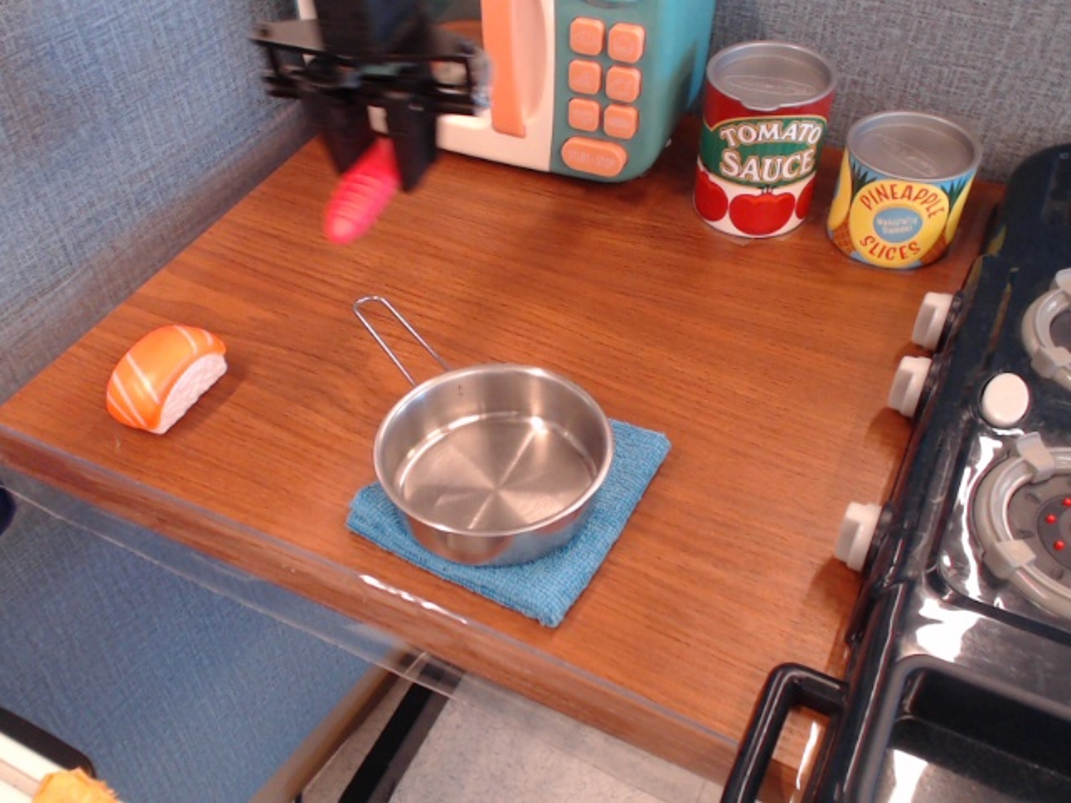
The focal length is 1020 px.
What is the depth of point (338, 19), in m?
0.396
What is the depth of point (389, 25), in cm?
40.7
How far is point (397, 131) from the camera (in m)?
0.425
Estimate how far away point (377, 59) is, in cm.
40.5
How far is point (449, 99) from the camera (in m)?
0.416
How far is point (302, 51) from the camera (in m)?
0.416
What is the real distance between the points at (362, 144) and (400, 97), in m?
0.053
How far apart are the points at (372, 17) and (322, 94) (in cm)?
4.5
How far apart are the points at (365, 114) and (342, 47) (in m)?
0.052
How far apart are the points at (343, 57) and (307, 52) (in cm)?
2.0
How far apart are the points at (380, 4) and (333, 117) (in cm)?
5.5
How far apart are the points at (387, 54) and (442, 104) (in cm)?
3.0
